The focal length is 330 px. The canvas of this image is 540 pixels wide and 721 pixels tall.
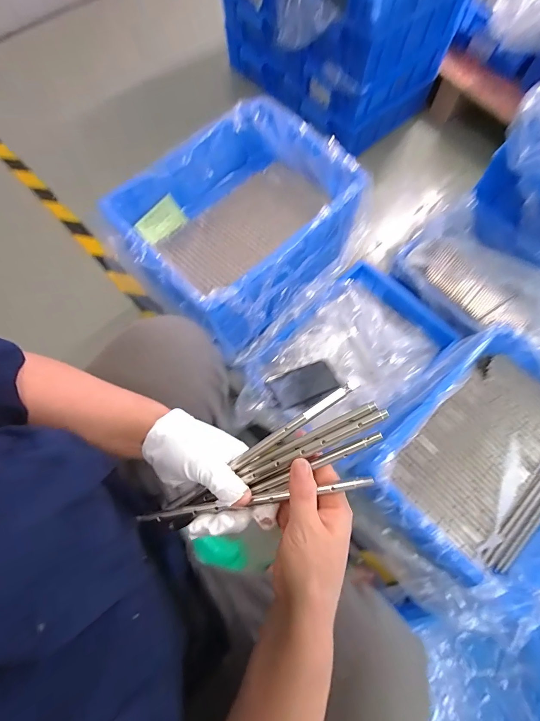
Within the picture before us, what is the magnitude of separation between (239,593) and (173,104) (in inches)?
64.33

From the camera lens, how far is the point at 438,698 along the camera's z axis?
22.66 inches

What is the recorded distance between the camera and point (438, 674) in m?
0.587

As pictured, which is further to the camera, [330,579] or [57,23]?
[57,23]

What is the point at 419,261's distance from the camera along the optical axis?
78.4 cm

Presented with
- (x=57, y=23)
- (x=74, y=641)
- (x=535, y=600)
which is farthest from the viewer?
(x=57, y=23)

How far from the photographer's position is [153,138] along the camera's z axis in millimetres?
1499

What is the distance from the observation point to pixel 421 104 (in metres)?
1.101

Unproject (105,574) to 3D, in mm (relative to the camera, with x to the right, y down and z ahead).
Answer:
(-107, 140, 213)

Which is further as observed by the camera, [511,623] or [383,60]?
[383,60]

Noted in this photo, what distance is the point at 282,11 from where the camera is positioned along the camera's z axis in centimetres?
86.4

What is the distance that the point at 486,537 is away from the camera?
20.61 inches

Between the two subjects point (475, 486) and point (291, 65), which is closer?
point (475, 486)

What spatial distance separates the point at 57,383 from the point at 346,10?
1002 millimetres

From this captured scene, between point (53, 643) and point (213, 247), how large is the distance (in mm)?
621

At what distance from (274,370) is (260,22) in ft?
3.471

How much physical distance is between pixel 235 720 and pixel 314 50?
1.250 metres

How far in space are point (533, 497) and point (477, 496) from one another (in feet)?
0.369

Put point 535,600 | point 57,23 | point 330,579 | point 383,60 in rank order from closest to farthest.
point 330,579 < point 535,600 < point 383,60 < point 57,23

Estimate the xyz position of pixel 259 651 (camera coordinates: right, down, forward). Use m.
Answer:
(-0.007, 0.220, 0.238)

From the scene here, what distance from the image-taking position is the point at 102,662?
177 mm

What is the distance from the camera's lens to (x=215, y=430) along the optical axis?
30.2 centimetres

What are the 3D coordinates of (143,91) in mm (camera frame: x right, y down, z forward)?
(-462, -984, 1263)
